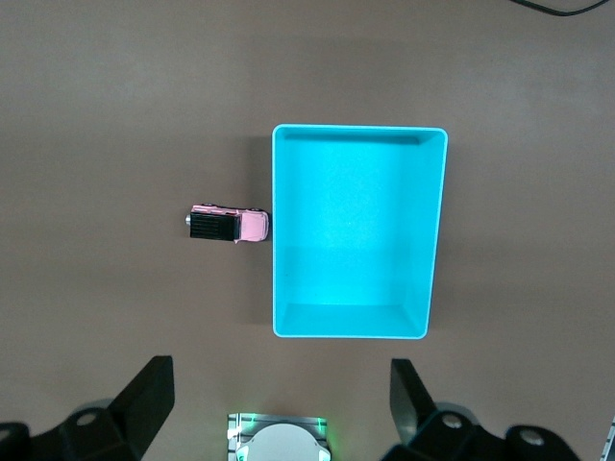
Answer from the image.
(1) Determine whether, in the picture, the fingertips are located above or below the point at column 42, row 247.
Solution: below
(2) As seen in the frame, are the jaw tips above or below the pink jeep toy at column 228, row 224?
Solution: below
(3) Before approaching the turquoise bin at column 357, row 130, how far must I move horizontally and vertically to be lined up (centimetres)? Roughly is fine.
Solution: 8 to the right, 16 up
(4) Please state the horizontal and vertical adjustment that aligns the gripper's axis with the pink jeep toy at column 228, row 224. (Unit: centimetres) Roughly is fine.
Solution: 11 to the left, 2 up
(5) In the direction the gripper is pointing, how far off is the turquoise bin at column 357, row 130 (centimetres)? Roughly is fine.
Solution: 38
